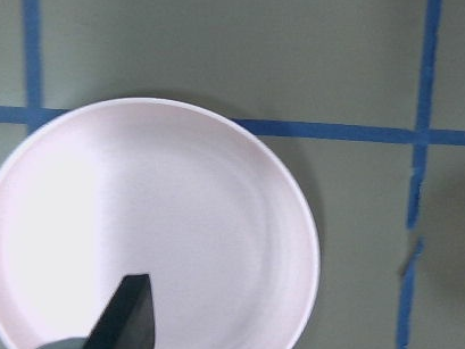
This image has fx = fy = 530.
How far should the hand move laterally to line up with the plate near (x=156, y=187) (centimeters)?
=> 8.7 cm left
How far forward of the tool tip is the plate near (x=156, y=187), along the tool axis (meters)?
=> around 0.167 m
